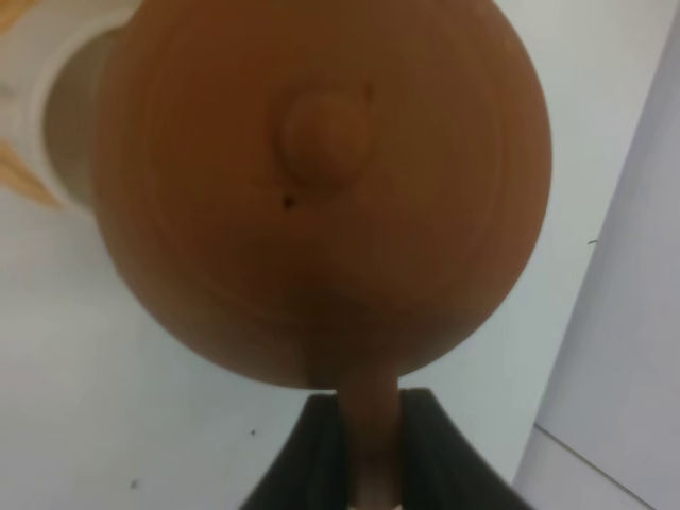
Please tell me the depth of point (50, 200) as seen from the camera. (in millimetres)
189 mm
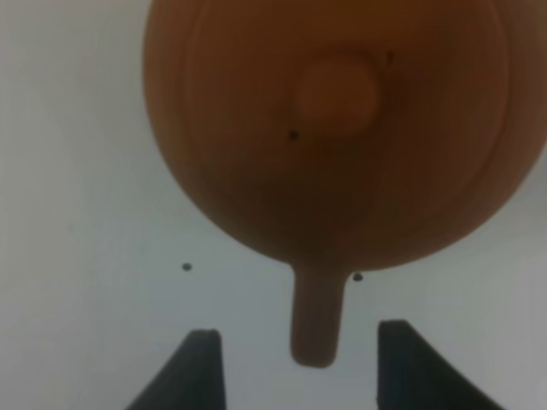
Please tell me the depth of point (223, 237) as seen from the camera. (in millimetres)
190 mm
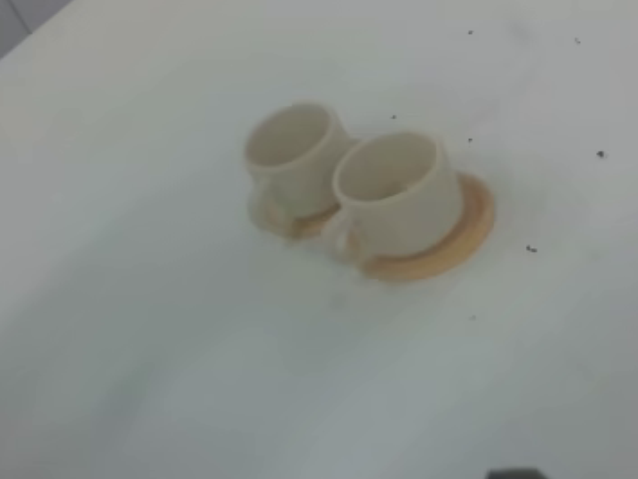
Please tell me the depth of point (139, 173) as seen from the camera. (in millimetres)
705 mm
